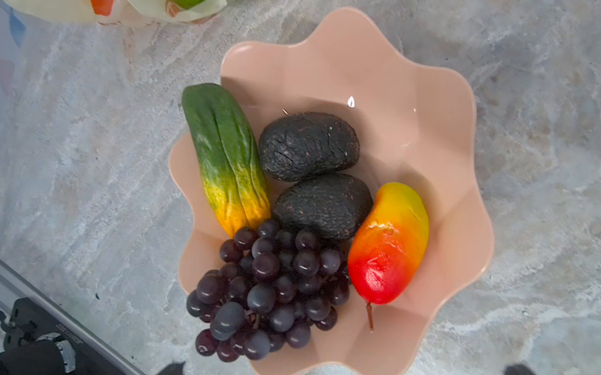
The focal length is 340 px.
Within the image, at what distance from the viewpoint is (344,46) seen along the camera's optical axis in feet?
0.83

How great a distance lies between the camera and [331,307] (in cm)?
25.8

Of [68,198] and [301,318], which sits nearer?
[301,318]

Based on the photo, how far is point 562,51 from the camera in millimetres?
228

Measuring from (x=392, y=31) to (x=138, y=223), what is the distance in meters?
0.33

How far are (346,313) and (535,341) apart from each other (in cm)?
14.4

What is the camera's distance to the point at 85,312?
443 millimetres

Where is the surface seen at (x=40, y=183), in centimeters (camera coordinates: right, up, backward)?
(-33.2, 0.4, -49.1)

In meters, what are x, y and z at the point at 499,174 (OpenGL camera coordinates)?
(0.156, 0.010, -0.244)

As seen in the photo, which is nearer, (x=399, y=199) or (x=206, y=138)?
(x=399, y=199)

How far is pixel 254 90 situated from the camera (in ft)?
0.96

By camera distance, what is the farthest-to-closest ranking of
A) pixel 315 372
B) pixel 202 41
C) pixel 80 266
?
pixel 80 266 → pixel 202 41 → pixel 315 372

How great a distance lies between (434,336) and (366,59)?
8.43 inches

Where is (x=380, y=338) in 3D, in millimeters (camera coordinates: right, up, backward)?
(57, -101, -232)

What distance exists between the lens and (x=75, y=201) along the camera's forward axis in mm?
461

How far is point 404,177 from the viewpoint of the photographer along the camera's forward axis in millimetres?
265

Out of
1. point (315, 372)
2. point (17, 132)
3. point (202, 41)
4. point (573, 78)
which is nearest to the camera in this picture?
point (573, 78)

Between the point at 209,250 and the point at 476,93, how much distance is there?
0.831 feet

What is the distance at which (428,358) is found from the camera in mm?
262

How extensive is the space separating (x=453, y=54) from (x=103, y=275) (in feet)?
1.44

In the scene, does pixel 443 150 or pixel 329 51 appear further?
pixel 329 51

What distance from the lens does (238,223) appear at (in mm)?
280

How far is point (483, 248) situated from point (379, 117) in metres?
0.13
